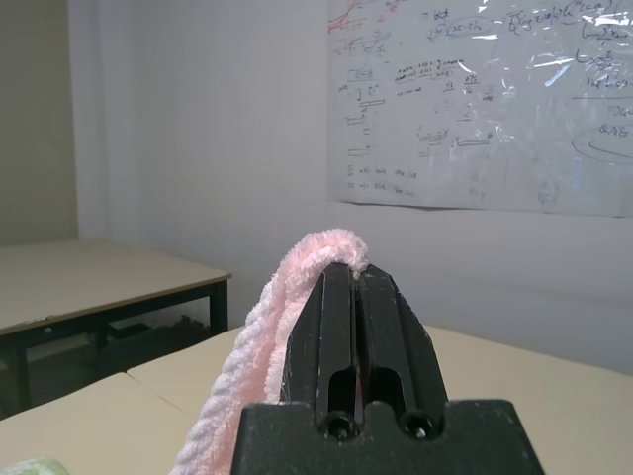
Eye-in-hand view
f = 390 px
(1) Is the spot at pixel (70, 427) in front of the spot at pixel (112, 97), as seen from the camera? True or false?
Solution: True
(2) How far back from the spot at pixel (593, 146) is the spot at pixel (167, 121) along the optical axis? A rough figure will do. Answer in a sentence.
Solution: The spot at pixel (167, 121) is 0.9 m farther back.
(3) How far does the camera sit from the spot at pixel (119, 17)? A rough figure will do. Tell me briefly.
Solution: Roughly 2.0 m.
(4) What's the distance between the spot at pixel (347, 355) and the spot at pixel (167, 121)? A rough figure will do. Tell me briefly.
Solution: Roughly 2.1 m in a straight line.
